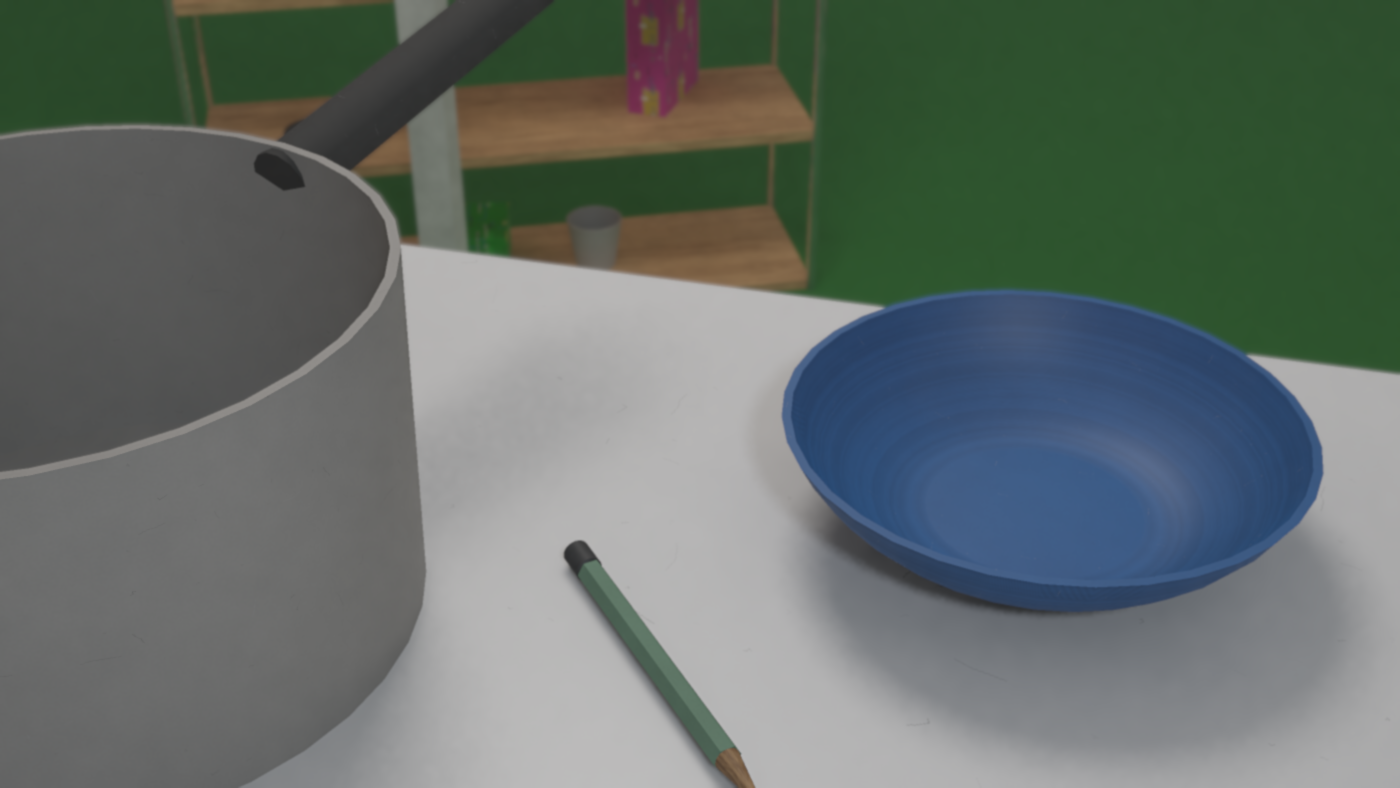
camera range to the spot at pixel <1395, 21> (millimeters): 3559
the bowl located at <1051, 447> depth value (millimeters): 576
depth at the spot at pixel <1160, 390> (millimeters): 575
